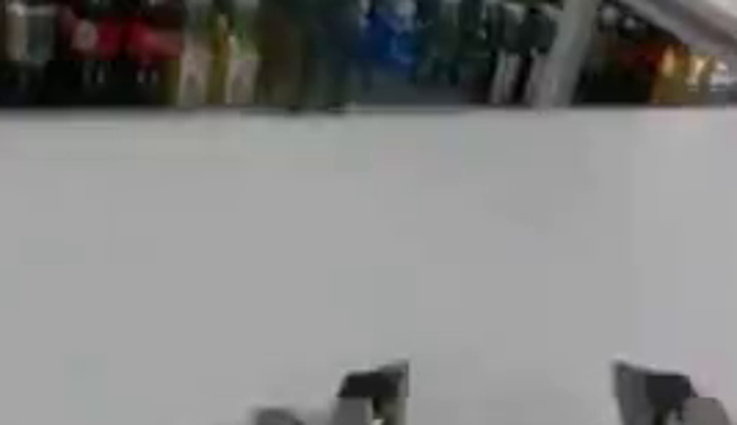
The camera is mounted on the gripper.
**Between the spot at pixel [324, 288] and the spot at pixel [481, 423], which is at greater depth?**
The spot at pixel [324, 288]

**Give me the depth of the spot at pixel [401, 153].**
Around 56.4 centimeters

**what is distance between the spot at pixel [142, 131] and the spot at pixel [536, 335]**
Around 24.7 centimeters

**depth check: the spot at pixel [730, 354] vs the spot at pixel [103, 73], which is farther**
The spot at pixel [103, 73]

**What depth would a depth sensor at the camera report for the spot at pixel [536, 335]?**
Around 43.5 centimeters

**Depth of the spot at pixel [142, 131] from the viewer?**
Around 52.2 centimeters

